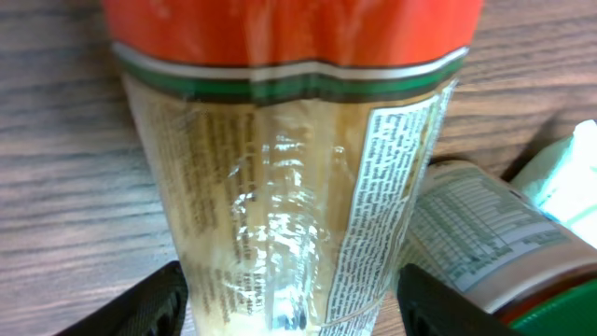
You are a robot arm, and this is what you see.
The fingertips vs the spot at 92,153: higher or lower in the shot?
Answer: Lower.
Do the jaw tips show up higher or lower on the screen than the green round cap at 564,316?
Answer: Higher.
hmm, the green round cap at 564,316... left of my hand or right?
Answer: Right.
